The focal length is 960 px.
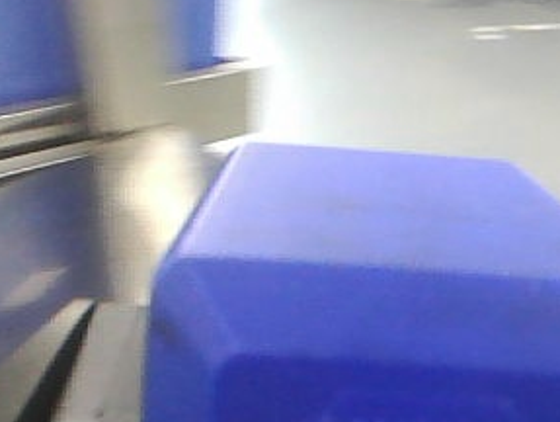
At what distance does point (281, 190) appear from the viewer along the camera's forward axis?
9.8 centimetres

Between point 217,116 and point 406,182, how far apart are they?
0.823 meters

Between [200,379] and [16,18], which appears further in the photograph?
[16,18]

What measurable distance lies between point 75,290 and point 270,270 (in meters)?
0.510

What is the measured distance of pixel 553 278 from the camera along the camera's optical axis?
80 millimetres

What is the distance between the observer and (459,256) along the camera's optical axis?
83mm

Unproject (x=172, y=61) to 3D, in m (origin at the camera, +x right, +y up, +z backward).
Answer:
(-0.098, 0.137, -0.888)

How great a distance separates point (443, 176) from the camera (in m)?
0.107

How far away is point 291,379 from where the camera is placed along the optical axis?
7.4 cm

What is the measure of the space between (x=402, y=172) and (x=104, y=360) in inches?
1.49

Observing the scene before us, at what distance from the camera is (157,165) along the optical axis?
30.10 inches

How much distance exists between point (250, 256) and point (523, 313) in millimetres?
23

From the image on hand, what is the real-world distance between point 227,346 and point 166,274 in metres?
0.012

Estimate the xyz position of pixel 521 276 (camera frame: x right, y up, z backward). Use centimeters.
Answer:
(2.0, -0.6, -8.0)

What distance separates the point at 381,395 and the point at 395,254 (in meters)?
0.014

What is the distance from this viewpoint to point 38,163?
786mm

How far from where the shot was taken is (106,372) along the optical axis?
101 mm

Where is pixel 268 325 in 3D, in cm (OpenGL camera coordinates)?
(-0.1, -0.9, -7.5)

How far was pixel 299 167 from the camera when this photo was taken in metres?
0.108
